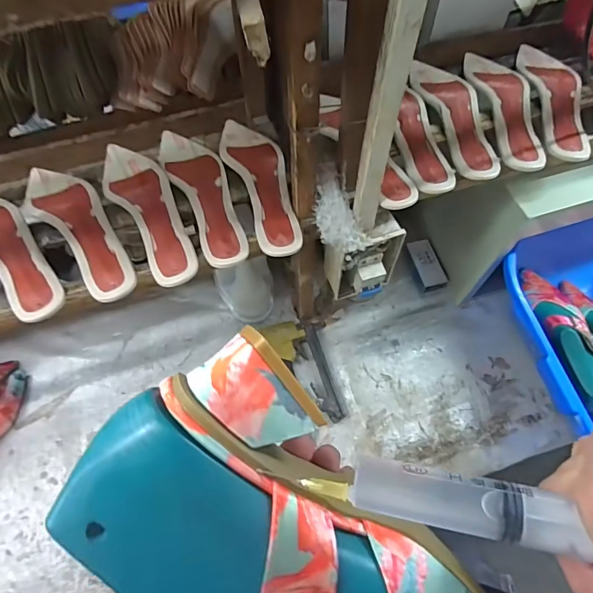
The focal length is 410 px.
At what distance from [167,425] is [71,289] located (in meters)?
0.372

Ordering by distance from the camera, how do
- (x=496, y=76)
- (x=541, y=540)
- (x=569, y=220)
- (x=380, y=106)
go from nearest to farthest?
(x=541, y=540) → (x=380, y=106) → (x=496, y=76) → (x=569, y=220)

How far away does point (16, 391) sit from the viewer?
0.710 meters

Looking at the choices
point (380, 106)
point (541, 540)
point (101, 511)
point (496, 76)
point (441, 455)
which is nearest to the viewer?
point (541, 540)

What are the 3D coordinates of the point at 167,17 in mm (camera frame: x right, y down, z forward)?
(-198, -430, 634)

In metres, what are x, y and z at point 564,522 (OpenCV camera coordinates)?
(0.097, 0.082, 0.149)

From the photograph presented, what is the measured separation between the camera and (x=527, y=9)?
0.723 m

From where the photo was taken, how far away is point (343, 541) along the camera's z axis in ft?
0.611

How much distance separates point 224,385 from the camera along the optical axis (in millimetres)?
177

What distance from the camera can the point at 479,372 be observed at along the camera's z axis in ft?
2.432

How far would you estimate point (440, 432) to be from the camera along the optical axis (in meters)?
0.701

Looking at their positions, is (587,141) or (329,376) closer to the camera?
(587,141)

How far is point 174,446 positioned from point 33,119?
0.594m

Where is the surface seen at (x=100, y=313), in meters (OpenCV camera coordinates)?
(-0.382, 0.033, 0.801)

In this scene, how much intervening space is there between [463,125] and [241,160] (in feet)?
0.977

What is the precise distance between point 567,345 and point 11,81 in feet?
2.821

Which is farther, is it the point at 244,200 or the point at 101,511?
the point at 244,200

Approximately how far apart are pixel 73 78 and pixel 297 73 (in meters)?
0.394

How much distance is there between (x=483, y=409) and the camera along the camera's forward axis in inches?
28.11

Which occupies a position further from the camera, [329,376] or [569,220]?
[569,220]

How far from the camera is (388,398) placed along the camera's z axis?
722 millimetres

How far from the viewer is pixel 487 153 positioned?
0.526m

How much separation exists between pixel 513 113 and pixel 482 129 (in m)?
0.049
